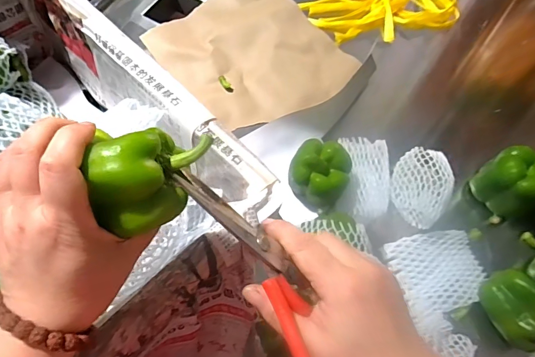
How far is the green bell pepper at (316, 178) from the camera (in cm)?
58.5
